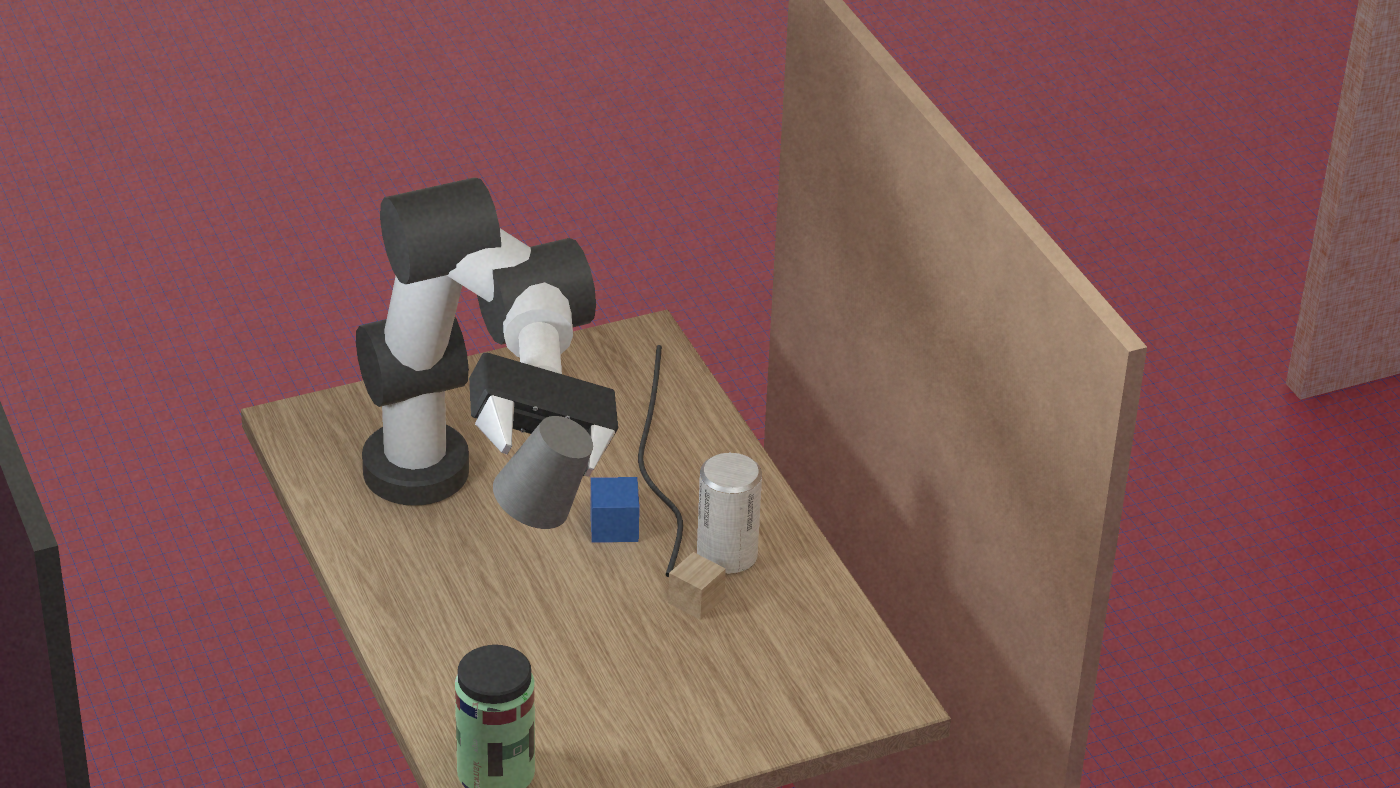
Depth reading at the cube at (696, 585)?
321 centimetres
is the camera less than 100 centimetres away from the jar at (495, 718)
No
Could you estimate how far the spot at pixel (687, 296) is from the camera?
491 centimetres
How far is the block at (614, 509) from where the picture was taken?
329 centimetres
